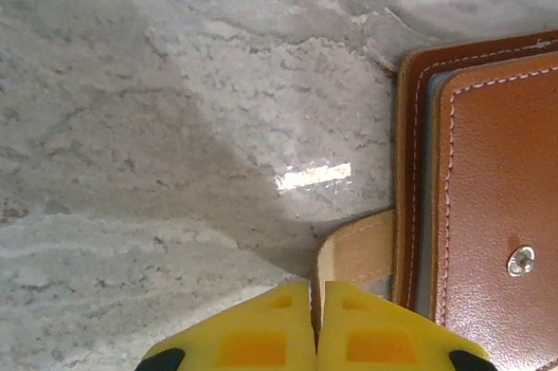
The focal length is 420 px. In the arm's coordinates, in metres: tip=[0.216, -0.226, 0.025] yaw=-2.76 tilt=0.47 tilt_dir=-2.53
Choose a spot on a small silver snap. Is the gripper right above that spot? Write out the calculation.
Small silver snap: at (520, 264)
Where the gripper would land: (290, 273)
Gap right in the picture: about 0.057 m
Gap up in the picture: about -0.001 m
Picture right, in the arm's axes = (cos(yaw), sin(yaw)) = (cos(-2.76), sin(-2.76)) = (-0.928, -0.372)
Picture up, in the arm's axes = (-sin(yaw), cos(yaw)) = (0.372, -0.928)
Move = gap right * picture right + gap up * picture up = 0.057 * (-0.928, -0.372) + (-0.001) * (0.372, -0.928) = (-0.053, -0.020) m
Target = tip + move = (0.216, -0.226) + (-0.053, -0.020) = (0.163, -0.246) m
Length of the move = sqrt((-0.053)^2 + (-0.020)^2) = 0.057 m
Lined up (within 0.02 m)? 0.057 >= 0.02, so no
